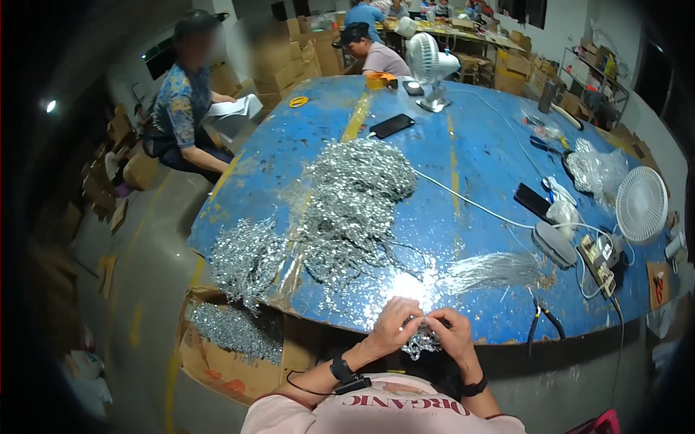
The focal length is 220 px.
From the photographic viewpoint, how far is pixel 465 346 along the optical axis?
0.998ft

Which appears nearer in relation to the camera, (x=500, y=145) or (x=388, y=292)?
(x=388, y=292)

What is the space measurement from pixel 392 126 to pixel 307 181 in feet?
1.22

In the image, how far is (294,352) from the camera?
2.464 feet

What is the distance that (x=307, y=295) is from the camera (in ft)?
1.51

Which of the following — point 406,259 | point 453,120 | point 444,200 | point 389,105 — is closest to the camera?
point 406,259

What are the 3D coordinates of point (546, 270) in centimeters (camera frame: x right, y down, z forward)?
(47.3, 14.7, 41.4)

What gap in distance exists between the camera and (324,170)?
0.54 metres

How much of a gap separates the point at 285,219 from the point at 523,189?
710 millimetres

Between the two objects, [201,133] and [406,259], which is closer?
[406,259]

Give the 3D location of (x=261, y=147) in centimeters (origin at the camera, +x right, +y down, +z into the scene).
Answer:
(-40.3, -26.2, 79.6)

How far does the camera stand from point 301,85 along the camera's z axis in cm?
116.8

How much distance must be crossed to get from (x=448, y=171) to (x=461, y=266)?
301 millimetres

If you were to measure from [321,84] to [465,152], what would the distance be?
90.0 centimetres

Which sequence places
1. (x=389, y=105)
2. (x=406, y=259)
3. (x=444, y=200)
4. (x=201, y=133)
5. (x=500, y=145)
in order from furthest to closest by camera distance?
(x=201, y=133) > (x=389, y=105) > (x=500, y=145) > (x=444, y=200) > (x=406, y=259)

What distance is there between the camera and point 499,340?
35.2 centimetres

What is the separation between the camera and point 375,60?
1.18m

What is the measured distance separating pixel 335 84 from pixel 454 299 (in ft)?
3.85

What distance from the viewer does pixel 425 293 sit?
1.447ft

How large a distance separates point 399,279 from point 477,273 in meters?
0.18

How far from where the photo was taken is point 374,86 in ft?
3.18

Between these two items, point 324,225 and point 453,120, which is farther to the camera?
point 453,120

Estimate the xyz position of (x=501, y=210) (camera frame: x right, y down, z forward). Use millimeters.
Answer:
(380, -6, 529)
